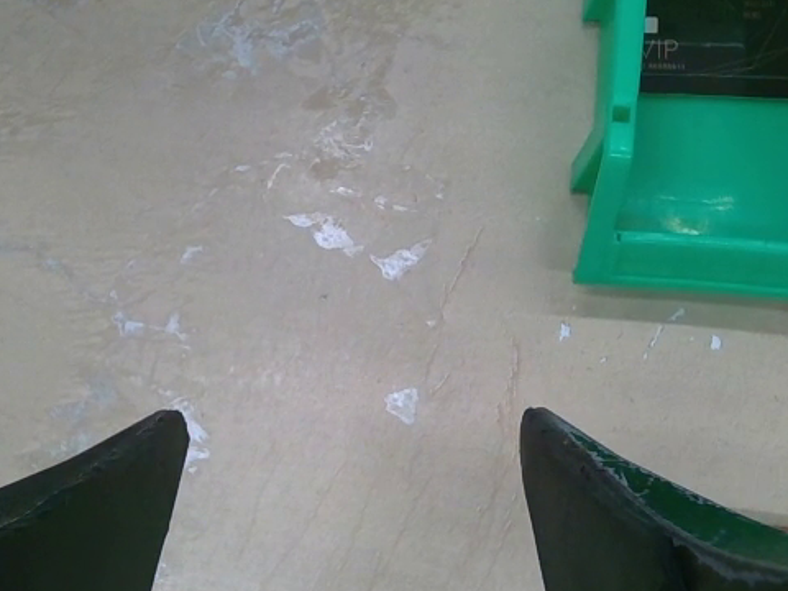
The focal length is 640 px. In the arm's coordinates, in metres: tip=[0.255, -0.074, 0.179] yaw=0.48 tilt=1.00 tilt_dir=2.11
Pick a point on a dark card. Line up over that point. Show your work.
Dark card: pixel (723, 35)
Spot straight below the gripper: (397, 424)
Offset right in the image ~ 0.165 m
Offset up in the image ~ 0.189 m
Image right, in the arm's axes = (cos(yaw), sin(yaw)) = (cos(0.48), sin(0.48)) = (0.887, 0.462)
Image up, in the arm's axes = (-sin(yaw), cos(yaw)) = (-0.462, 0.887)
Move = offset right * image right + offset up * image up = 0.165 * (0.887, 0.462) + 0.189 * (-0.462, 0.887) = (0.059, 0.244) m
New position = tip + move = (0.255, -0.074) + (0.059, 0.244) = (0.314, 0.170) m
Length of the move = sqrt(0.059**2 + 0.244**2) = 0.251 m
Lined up before moving (within 0.02 m)? 0.251 >= 0.02, so no
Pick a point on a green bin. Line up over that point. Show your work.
Green bin: pixel (751, 196)
Spot straight below the gripper: (397, 424)
Offset right in the image ~ 0.174 m
Offset up in the image ~ 0.109 m
Image right, in the arm's axes = (cos(yaw), sin(yaw)) = (cos(0.48), sin(0.48)) = (0.887, 0.462)
Image up, in the arm's axes = (-sin(yaw), cos(yaw)) = (-0.462, 0.887)
Move = offset right * image right + offset up * image up = 0.174 * (0.887, 0.462) + 0.109 * (-0.462, 0.887) = (0.104, 0.177) m
New position = tip + move = (0.255, -0.074) + (0.104, 0.177) = (0.359, 0.103) m
Length of the move = sqrt(0.104**2 + 0.177**2) = 0.205 m
Lined up before moving (within 0.02 m)? 0.205 >= 0.02, so no
